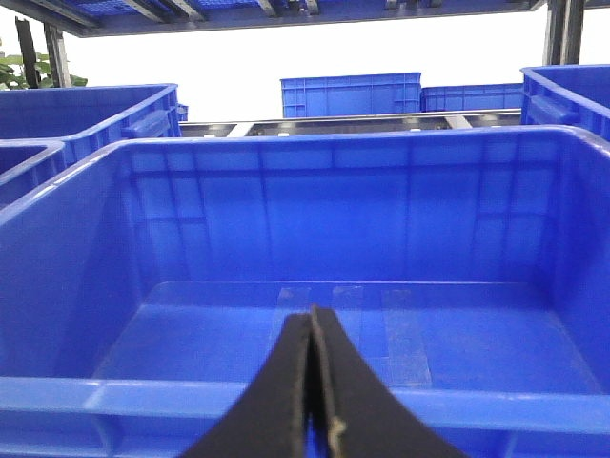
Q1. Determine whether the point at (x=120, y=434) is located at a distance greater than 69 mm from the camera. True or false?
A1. true

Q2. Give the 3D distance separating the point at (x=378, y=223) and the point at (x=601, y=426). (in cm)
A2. 32.5 cm

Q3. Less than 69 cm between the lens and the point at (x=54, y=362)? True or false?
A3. true

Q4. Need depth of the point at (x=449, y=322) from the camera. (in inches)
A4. 17.0 in

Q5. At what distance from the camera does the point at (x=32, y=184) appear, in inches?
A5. 16.2 in

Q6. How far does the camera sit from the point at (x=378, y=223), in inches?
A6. 18.3 in

